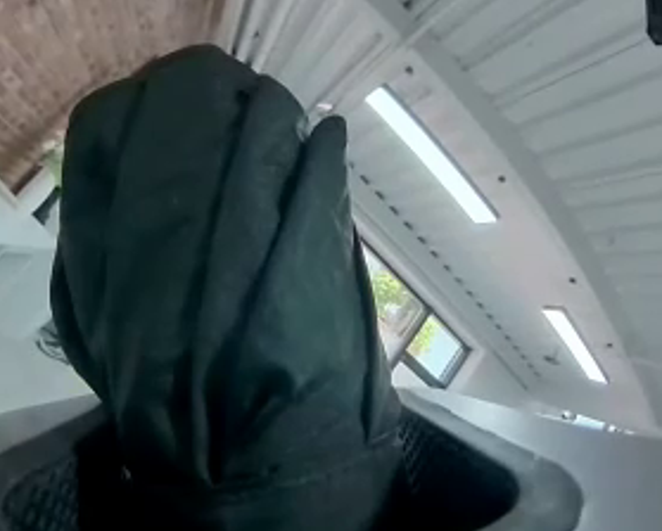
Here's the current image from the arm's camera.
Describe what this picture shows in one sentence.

A large, folded piece of dark fabric fills much of the view, with a white ceiling, bright strip lights and a window behind it.

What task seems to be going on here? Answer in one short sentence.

It seems to involve handling a dark fabric item, but the exact task isn't clear.

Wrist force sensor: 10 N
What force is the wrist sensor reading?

10 N

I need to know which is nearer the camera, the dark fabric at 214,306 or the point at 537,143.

The dark fabric at 214,306

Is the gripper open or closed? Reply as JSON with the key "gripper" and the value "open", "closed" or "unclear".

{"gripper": "unclear"}

